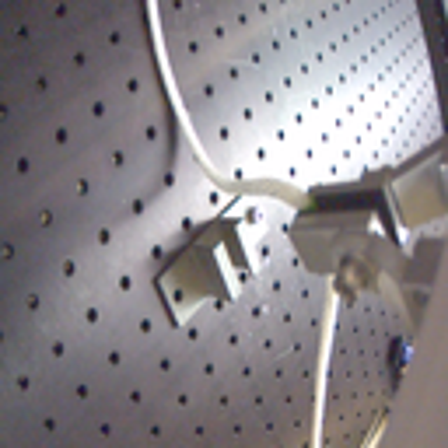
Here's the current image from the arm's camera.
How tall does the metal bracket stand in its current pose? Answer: 2.7 centimeters.
